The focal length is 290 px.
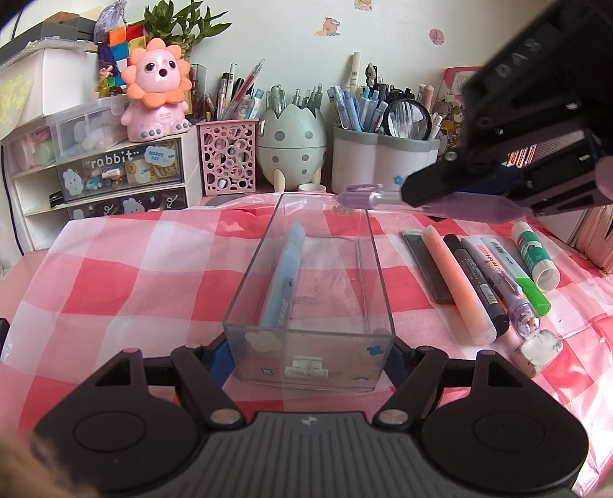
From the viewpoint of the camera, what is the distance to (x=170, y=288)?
0.609 ft

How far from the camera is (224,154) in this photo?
321 mm

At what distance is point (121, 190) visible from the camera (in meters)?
0.228

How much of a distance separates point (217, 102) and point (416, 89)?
0.303 m

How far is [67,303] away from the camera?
0.504ft

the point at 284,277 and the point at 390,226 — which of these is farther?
the point at 390,226

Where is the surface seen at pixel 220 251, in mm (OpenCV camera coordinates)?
(-73, -12, 231)

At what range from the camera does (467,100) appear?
0.235 ft

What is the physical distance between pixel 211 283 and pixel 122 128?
0.607ft

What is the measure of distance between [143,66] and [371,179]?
27.3 cm

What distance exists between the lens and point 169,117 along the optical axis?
0.215 meters

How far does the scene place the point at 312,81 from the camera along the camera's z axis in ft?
1.118

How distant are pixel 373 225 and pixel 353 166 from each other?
0.267 feet

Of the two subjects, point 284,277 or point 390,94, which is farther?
point 390,94

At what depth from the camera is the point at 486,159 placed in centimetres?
8.3

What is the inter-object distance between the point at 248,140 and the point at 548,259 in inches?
13.89

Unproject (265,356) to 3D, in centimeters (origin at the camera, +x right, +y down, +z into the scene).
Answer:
(-1.9, 3.9, 11.9)

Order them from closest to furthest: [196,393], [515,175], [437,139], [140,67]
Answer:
[196,393] → [515,175] → [140,67] → [437,139]

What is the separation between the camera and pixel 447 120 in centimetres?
36.0

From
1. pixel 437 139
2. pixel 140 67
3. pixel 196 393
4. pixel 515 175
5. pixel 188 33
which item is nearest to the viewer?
pixel 196 393

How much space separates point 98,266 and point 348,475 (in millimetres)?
226

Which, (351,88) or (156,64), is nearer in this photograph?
(156,64)

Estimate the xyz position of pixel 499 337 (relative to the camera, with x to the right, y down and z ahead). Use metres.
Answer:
(0.131, 0.049, 0.161)
